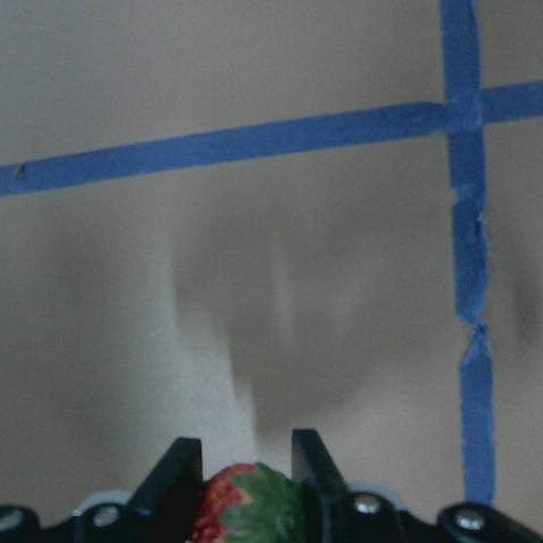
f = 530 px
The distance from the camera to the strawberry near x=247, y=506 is 12.4 centimeters.
